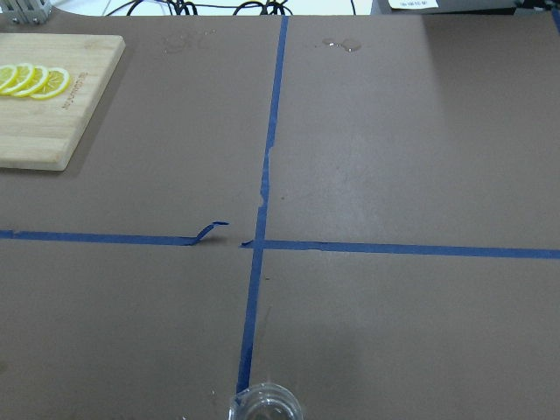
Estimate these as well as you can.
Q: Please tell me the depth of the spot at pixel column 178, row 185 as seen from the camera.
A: Approx. 45.6 centimeters
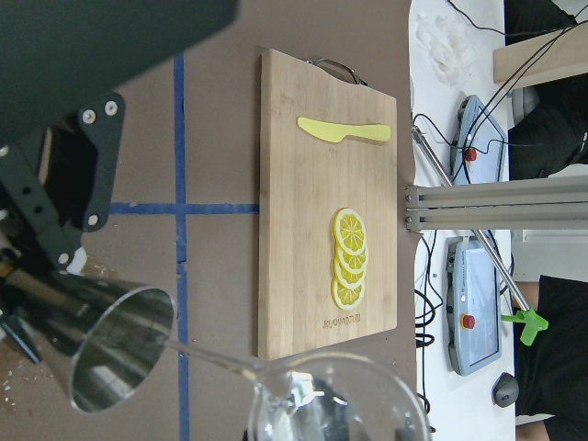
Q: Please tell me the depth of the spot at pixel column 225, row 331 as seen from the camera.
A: Approx. 42.4 centimeters
